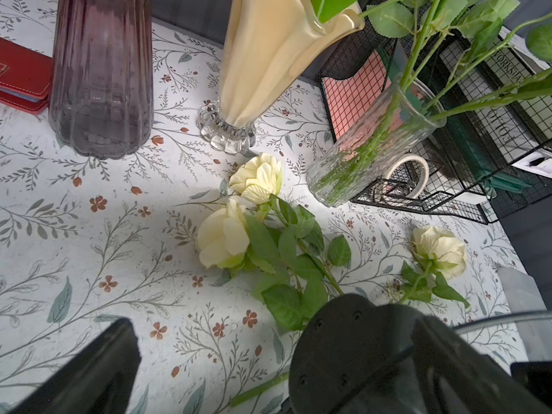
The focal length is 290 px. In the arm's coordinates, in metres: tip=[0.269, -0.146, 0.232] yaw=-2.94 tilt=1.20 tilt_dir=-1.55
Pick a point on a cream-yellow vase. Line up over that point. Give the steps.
Cream-yellow vase: pixel (277, 39)
Going straight down, the gripper lands at: (162, 387)
Offset right in the image ≈ 0.018 m
Offset up in the image ≈ 0.240 m
Image right, in the arm's axes = (cos(yaw), sin(yaw)) = (cos(-2.94), sin(-2.94)) = (-0.980, -0.200)
Image up, in the arm's axes = (-sin(yaw), cos(yaw)) = (0.200, -0.980)
Move = offset right · image right + offset up · image up = 0.018 · (-0.980, -0.200) + 0.240 · (0.200, -0.980) = (0.030, -0.239) m
Goal = tip + move = (0.269, -0.146) + (0.030, -0.239) = (0.299, -0.385) m
Distance to move = √(0.030² + (-0.239)²) = 0.241 m
Lined up to begin with (within 0.02 m)? 0.241 ≥ 0.02, so no
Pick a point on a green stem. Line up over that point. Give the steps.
Green stem: pixel (254, 391)
Going straight down, the gripper lands at: (162, 387)
Offset right in the image ≈ 0.085 m
Offset up in the image ≈ -0.001 m
Image right, in the arm's axes = (cos(yaw), sin(yaw)) = (cos(-2.94), sin(-2.94)) = (-0.980, -0.200)
Image up, in the arm's axes = (-sin(yaw), cos(yaw)) = (0.200, -0.980)
Move = offset right · image right + offset up · image up = 0.085 · (-0.980, -0.200) + (-0.001) · (0.200, -0.980) = (-0.084, -0.016) m
Goal = tip + move = (0.269, -0.146) + (-0.084, -0.016) = (0.185, -0.162) m
Distance to move = √((-0.084)² + (-0.016)²) = 0.086 m
Lined up to begin with (within 0.02 m)? 0.086 ≥ 0.02, so no
